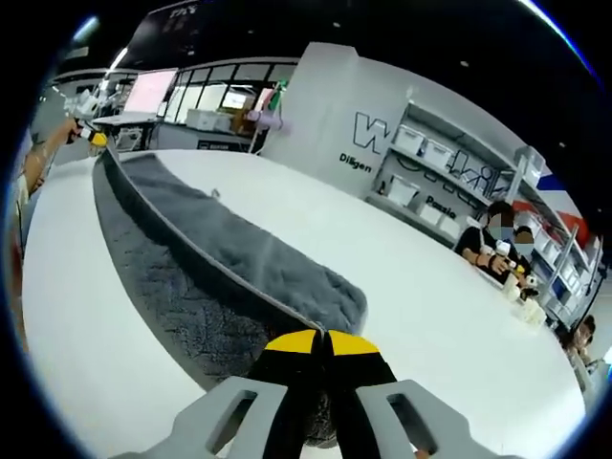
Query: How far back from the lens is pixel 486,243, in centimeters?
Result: 100.0 cm
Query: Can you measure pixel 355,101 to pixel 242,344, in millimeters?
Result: 2952 mm
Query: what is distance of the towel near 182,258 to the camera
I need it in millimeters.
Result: 180 mm
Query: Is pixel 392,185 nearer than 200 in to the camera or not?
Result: Yes
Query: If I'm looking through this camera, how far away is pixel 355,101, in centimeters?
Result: 227.4 cm
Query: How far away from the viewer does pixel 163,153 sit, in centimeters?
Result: 56.9 cm
